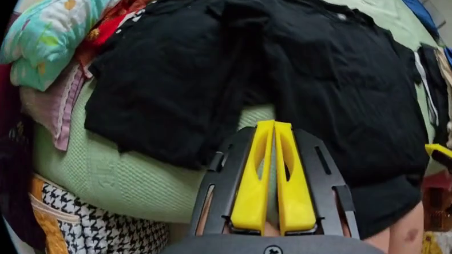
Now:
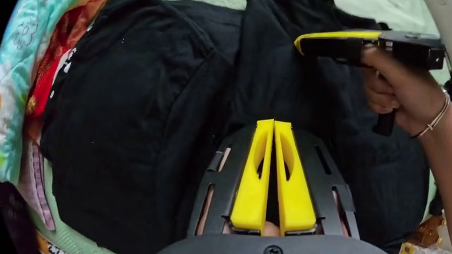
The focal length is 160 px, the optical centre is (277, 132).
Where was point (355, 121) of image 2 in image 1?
[343, 57]
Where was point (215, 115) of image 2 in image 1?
[258, 33]
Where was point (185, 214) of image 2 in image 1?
[230, 92]
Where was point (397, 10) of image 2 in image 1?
[371, 6]
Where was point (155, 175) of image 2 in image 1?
[214, 63]
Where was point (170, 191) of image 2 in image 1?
[223, 72]
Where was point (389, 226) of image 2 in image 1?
[400, 147]
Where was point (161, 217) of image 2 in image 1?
[209, 94]
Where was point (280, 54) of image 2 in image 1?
[289, 17]
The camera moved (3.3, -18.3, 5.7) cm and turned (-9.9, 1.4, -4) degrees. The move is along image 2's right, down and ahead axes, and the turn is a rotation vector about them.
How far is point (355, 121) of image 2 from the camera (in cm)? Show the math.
In image 1: (343, 57)
Lens distortion: too large to triangulate
Depth by eye ≈ 21.9 cm
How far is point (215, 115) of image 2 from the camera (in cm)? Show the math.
In image 1: (258, 33)
Lens distortion: too large to triangulate
Depth by eye ≈ 14.2 cm
